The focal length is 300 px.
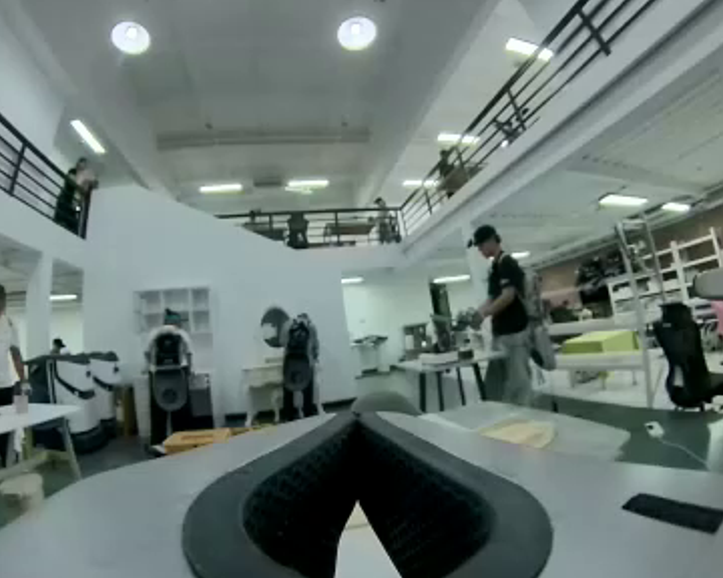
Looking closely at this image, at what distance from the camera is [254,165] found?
7.722 m

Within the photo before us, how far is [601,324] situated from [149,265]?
224.70 inches

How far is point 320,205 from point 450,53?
6.012 metres

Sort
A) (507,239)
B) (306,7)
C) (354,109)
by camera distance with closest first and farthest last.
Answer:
1. (306,7)
2. (507,239)
3. (354,109)

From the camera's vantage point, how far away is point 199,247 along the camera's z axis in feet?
13.226

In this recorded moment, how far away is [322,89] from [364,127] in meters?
1.722

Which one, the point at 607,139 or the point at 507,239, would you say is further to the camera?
the point at 507,239

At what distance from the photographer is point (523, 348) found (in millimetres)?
2226

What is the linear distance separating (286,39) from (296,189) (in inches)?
189.86

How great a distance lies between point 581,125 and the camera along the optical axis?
2.162 meters

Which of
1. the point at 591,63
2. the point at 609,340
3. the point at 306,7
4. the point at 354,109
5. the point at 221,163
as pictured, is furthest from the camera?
the point at 221,163

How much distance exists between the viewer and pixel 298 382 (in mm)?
3225

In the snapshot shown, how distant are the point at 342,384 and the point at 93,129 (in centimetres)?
602.2

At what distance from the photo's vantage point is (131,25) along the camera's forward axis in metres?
2.403

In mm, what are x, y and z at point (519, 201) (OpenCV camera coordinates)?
(2022, -1090, 3549)

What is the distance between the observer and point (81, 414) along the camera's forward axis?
236.8 centimetres

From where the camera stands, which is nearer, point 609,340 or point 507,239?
point 609,340

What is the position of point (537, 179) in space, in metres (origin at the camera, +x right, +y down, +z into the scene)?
(1.921, -1.161, 2.926)

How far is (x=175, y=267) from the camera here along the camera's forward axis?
388.6 cm

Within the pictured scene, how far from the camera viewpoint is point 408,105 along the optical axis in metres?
5.368

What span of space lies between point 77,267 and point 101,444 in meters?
2.580

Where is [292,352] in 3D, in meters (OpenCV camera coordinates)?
(-0.747, 0.695, 3.238)

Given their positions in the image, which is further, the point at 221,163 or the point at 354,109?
the point at 221,163
